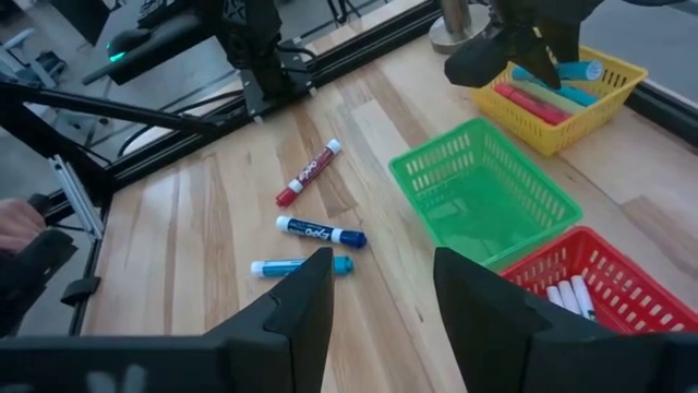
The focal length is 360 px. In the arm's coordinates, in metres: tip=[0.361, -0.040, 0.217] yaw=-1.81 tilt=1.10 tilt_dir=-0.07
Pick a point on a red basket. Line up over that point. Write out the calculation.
Red basket: pixel (611, 286)
Going straight down, the gripper lands: below the image
Offset right in the image ≈ 0.130 m
Offset up in the image ≈ 0.064 m
Image right, in the arm's axes = (cos(yaw), sin(yaw)) = (cos(-1.81), sin(-1.81)) = (-0.237, -0.972)
Image up, in the arm's axes = (-sin(yaw), cos(yaw)) = (0.972, -0.237)
Move = offset right × image right + offset up × image up = 0.130 × (-0.237, -0.972) + 0.064 × (0.972, -0.237) = (0.031, -0.142) m
New position = tip + move = (0.361, -0.040) + (0.031, -0.142) = (0.392, -0.182) m
Length of the move = √(0.031² + (-0.142)²) = 0.145 m
Lined up before the move (within 0.02 m)? 0.145 ≥ 0.02, so no
